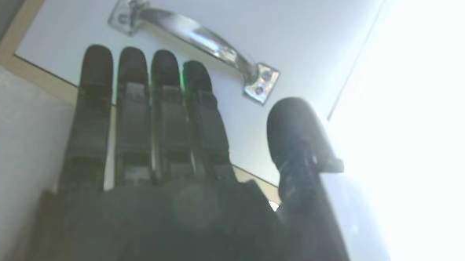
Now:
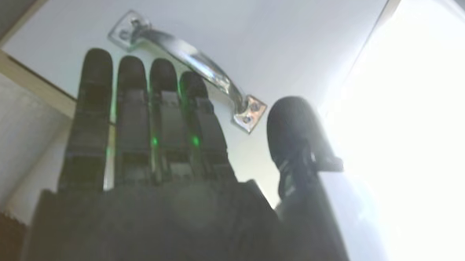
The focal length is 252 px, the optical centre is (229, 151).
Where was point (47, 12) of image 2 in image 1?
[45, 4]
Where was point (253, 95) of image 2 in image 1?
[264, 62]
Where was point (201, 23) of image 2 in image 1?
out of view
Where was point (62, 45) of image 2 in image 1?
[63, 35]
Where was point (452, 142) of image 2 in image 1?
out of view
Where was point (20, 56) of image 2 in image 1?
[24, 53]
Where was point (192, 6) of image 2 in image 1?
out of view
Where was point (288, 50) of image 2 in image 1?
[300, 10]
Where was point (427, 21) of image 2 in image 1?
out of view
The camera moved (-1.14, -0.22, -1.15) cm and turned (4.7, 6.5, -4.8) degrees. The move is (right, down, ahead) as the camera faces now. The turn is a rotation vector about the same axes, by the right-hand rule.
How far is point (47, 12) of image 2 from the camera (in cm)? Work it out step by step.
Match in image 1: (45, 4)
Lens distortion: too large to triangulate
Estimated depth ≈ 19.8 cm
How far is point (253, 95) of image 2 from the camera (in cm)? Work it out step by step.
Match in image 1: (264, 62)
Lens distortion: small
Without the rotation = (264, 62) rotated by (-4.7, -6.5, 4.8) degrees = (241, 87)
Shift in x = 241 - 253 = -12 px
Pixels from centre = 241 - 229 = 12 px
Depth = (focal length * move right - pixels from centre * move ahead) / shift = (252 * (-1.14) - 12 * (-1.15)) / (-12) = (-287.28 - (-13.8)) / (-12) = -273.48 / (-12) = 22.8 cm
